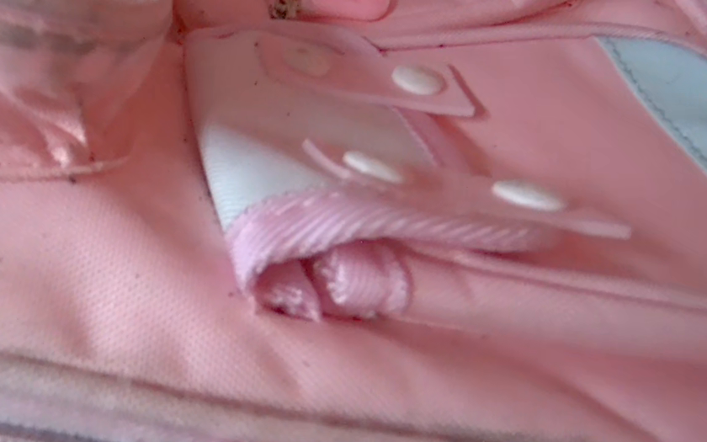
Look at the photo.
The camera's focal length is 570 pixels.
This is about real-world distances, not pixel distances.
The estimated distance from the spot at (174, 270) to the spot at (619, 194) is 13 centimetres.
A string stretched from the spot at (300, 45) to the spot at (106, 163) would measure 11 centimetres.
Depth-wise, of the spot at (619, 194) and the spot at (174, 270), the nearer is the spot at (174, 270).
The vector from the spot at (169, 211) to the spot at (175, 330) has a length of 2 centimetres.
